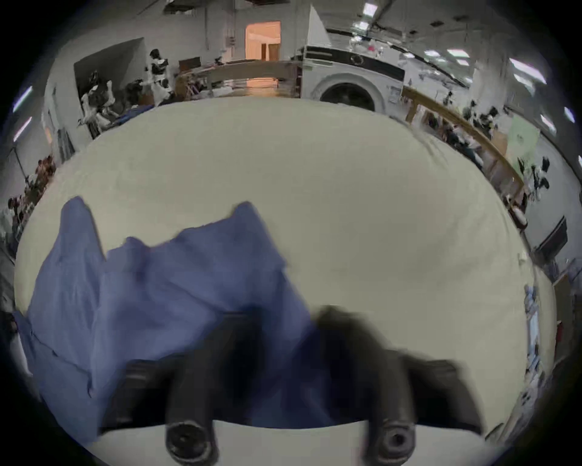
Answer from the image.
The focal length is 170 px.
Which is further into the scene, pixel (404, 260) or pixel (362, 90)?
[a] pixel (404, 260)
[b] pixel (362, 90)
b

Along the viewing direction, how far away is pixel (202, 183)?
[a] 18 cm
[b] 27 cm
a

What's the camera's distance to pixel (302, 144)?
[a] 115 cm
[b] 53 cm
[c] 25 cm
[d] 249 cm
c

